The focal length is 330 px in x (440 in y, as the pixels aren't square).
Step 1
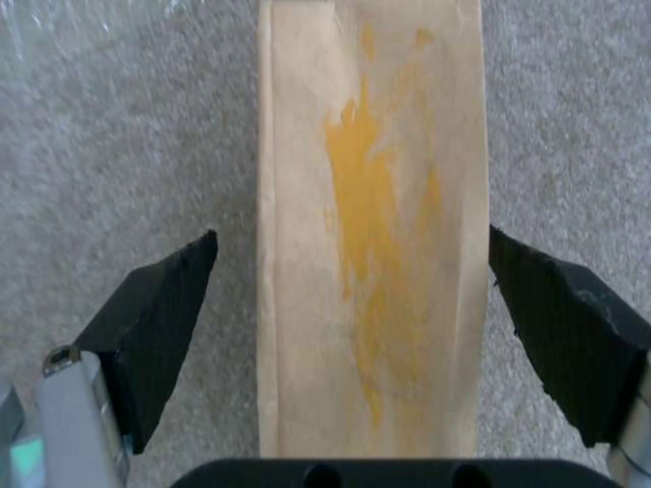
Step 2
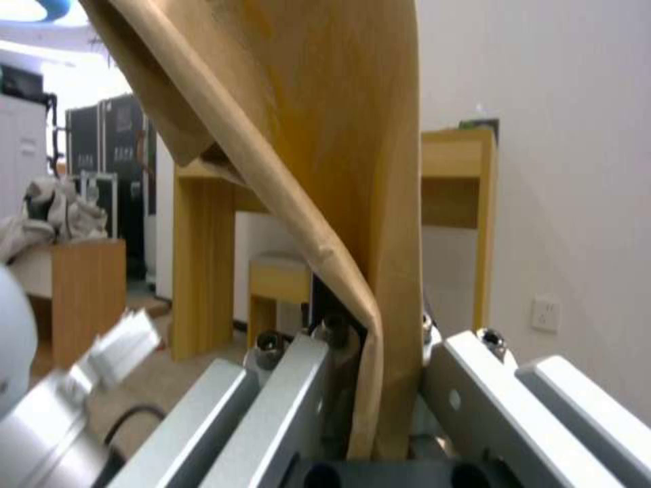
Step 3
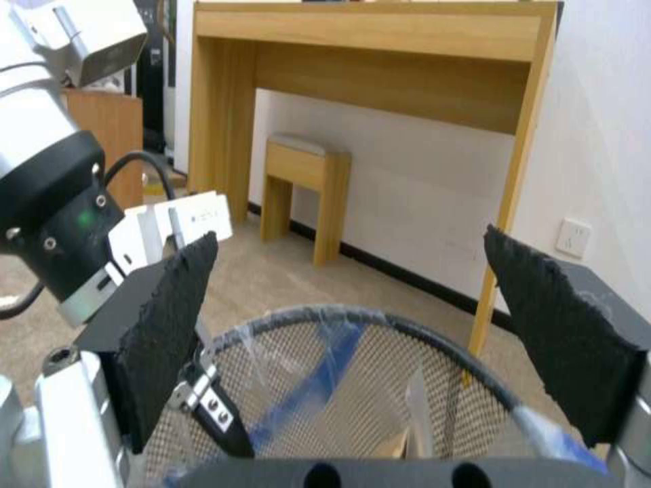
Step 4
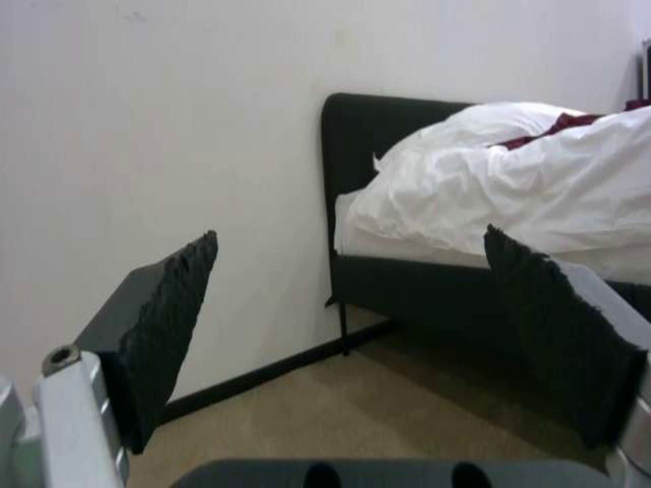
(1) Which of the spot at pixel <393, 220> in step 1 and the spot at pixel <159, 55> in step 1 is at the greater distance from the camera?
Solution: The spot at pixel <159, 55> in step 1.
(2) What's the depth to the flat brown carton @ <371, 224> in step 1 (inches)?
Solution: About 4.3in.
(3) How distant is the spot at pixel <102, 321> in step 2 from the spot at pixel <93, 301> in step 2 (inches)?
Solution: About 3.4in.
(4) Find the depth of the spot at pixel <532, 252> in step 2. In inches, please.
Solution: About 47.3in.
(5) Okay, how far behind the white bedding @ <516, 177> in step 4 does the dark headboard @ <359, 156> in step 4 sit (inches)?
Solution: About 27.1in.
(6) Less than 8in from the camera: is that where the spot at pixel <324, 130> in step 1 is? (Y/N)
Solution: Y.
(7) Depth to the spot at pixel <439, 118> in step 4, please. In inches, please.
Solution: About 62.3in.
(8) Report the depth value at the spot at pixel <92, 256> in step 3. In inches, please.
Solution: About 6.6in.
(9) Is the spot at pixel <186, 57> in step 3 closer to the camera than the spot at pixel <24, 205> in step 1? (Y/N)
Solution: N.
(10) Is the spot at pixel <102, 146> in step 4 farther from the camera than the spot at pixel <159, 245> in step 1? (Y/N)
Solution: Y.
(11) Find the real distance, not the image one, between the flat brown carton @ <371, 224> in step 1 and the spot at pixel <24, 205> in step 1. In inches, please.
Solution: About 7.3in.
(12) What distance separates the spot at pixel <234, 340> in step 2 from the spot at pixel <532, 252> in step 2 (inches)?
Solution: About 59.0in.
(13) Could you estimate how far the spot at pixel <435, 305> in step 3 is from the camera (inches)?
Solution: About 53.2in.
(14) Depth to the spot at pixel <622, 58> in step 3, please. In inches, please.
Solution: About 39.6in.
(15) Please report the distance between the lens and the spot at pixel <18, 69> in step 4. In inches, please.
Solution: About 34.2in.
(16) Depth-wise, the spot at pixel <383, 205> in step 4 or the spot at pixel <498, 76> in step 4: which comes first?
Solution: The spot at pixel <383, 205> in step 4.
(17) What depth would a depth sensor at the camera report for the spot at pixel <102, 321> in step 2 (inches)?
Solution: About 58.8in.
